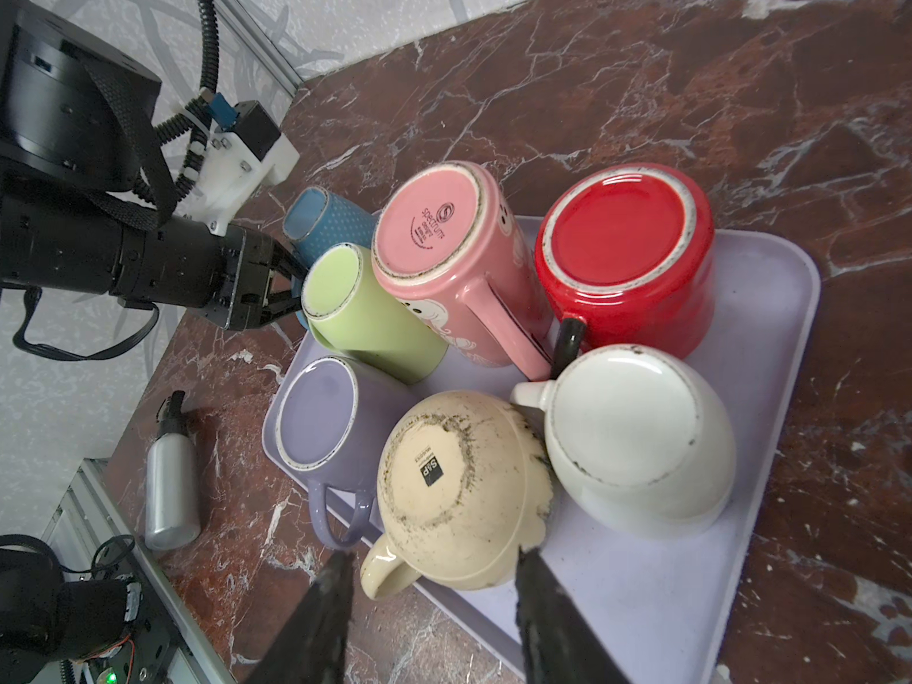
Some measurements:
Prompt: The pink mug at [447, 256] is fixed. To meet it, should the blue mug at [325, 230] go farther from the camera or closer to the camera? Reply with one of those two words.
Response: Closer

Prompt: Please determine whether the tray at [668, 596] is within 3.5 inches of the gripper's fingertips in straight-line distance. (yes/no)
Response: No

Prompt: Compared to the green mug at [369, 310], is the tray at [668, 596] more to the left or to the right in this photo?
Response: Right

Prompt: As seen in the frame, on which horizontal side of the fingertips is the blue mug at [325, 230]?
Response: Left

Prompt: Imagine someone sliding the tray at [668, 596] over to the pink mug at [447, 256]. Right or left, in the image?
Response: Left

